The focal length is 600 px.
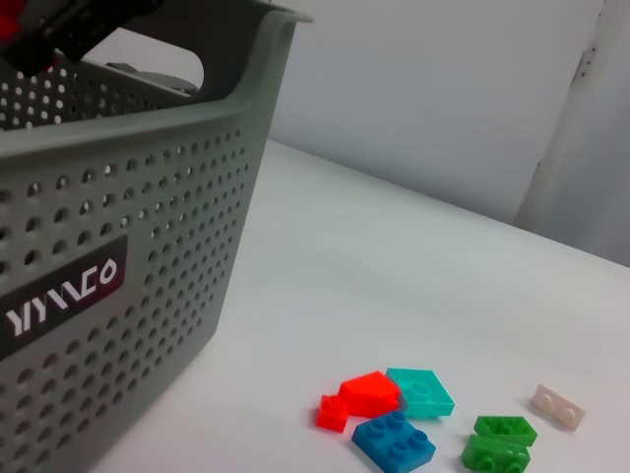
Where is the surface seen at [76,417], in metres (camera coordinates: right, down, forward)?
(-0.085, 0.064, 0.220)

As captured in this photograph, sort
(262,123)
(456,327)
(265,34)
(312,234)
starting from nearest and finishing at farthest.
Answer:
(265,34) → (262,123) → (456,327) → (312,234)

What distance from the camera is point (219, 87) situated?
13.83 inches

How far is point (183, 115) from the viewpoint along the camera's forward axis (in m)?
0.21

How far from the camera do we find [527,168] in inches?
31.08

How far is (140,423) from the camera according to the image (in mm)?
292

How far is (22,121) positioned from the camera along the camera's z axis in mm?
403

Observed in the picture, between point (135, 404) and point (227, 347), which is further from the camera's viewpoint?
point (227, 347)

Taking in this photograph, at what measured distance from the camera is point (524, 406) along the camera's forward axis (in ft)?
1.28

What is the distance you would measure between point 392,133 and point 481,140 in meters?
0.12

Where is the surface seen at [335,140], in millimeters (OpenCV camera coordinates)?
(37, -141, 841)

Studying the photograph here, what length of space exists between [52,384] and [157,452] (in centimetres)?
9.4

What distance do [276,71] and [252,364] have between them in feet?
0.56

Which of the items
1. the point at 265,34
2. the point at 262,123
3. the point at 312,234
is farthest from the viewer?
the point at 312,234

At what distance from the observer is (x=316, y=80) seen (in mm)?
821

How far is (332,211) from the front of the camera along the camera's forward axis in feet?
2.11

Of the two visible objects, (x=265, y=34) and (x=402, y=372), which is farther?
(x=402, y=372)

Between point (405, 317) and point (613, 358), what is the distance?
0.18 metres

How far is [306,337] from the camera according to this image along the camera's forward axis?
400 mm

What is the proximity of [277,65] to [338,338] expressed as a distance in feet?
0.66

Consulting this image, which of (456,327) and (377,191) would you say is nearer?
(456,327)

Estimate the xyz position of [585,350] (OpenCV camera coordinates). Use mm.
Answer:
(222, 88, 487)

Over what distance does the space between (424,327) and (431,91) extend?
16.94 inches
